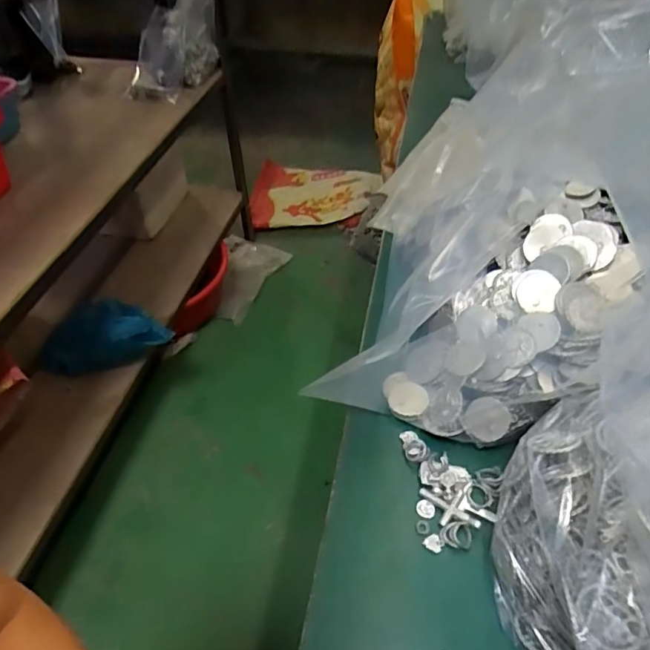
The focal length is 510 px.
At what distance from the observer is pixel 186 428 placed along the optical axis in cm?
124.4

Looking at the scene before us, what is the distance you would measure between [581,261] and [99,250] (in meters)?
1.34

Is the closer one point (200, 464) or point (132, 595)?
point (132, 595)

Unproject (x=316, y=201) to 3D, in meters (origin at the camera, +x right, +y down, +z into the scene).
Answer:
(-0.032, -0.419, 1.752)

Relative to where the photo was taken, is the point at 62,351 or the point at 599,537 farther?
the point at 62,351

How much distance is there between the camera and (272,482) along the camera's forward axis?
1.15 m

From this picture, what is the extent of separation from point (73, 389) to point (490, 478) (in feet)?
3.14

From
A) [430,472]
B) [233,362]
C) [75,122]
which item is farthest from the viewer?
[233,362]

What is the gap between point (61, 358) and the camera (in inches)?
43.05

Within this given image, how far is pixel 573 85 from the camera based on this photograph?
53.6 centimetres

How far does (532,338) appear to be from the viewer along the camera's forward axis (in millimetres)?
442

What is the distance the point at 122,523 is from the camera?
41.82 inches

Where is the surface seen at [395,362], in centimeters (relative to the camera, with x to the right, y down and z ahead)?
(6.8, 3.8, 49.9)

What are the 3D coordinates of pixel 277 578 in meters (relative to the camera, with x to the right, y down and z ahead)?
(-0.099, 0.528, 1.026)

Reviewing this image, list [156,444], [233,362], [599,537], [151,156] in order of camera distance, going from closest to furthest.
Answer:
1. [599,537]
2. [151,156]
3. [156,444]
4. [233,362]

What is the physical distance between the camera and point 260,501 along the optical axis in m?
1.12

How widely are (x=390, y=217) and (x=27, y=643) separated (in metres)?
0.57

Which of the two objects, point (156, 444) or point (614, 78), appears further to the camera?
point (156, 444)

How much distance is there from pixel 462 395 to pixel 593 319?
0.412 feet

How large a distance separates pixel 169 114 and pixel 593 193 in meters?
0.85

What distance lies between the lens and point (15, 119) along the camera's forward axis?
1.09 m

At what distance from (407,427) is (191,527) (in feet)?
2.59

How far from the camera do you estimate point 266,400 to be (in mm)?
1275
